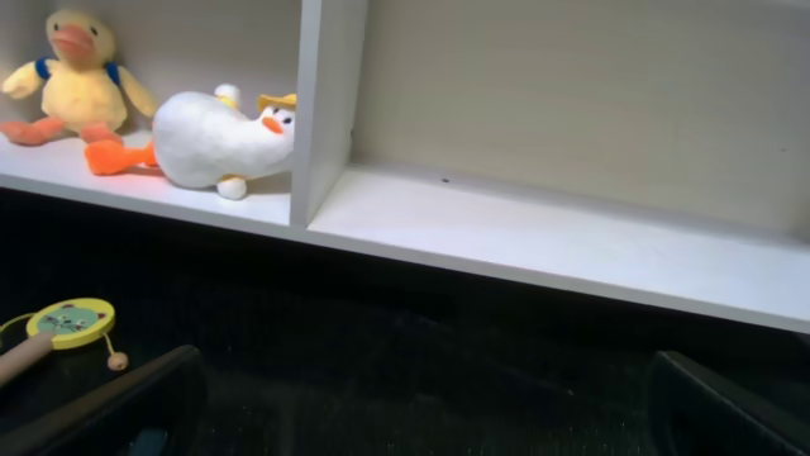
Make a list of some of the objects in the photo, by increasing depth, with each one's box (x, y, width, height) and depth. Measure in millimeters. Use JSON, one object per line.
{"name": "yellow rattle drum", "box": [0, 298, 128, 88], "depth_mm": 291}
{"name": "white duck plush toy", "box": [85, 85, 212, 115], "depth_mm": 311}
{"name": "yellow duck plush toy", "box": [0, 10, 157, 136], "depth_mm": 375}

